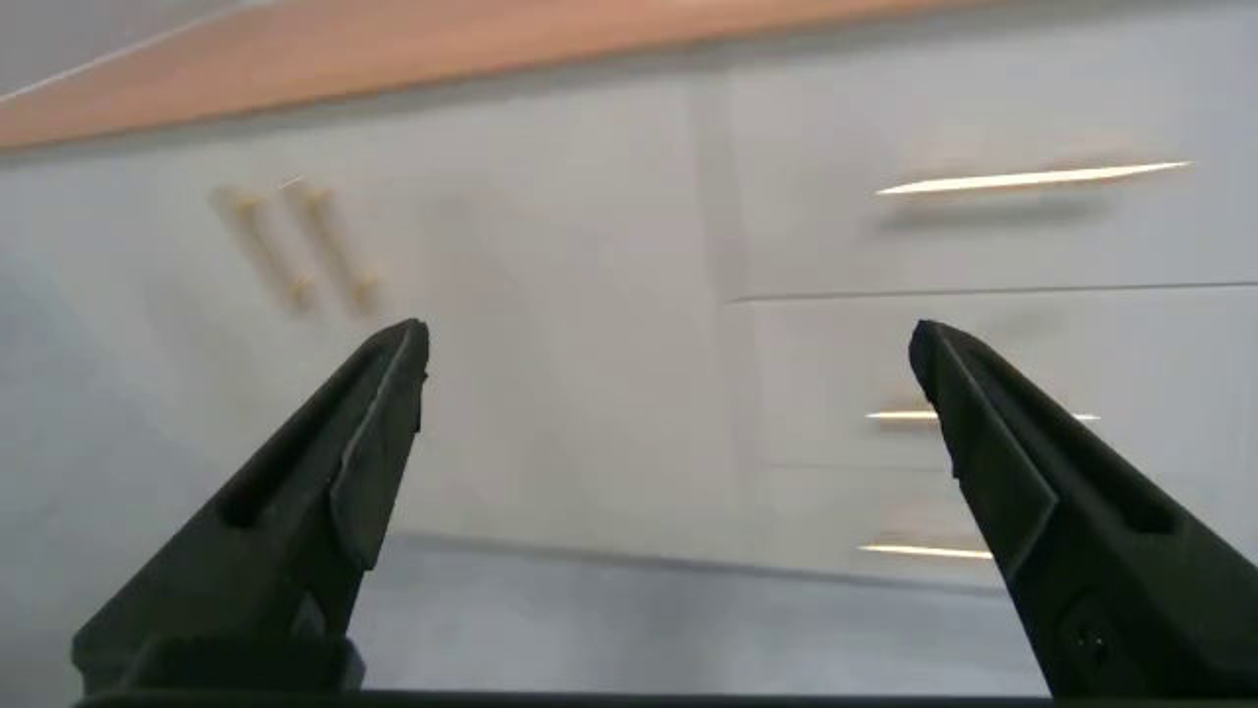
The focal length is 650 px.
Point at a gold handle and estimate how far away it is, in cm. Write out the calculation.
Pixel: (238, 205)
Edges: (229, 187), (307, 296)
Apparent size = √((307 − 229)² + (296 − 187)²) = 134 px
True size ≈ 12.8 cm
Distance = focal length × true size ÷ apparent size = 650 × 12.8 ÷ 134 = 62.1 cm
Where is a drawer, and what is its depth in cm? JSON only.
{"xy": [1025, 87], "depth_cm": 41.6}
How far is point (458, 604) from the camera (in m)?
1.009
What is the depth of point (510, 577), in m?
1.023
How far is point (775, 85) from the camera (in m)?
0.447
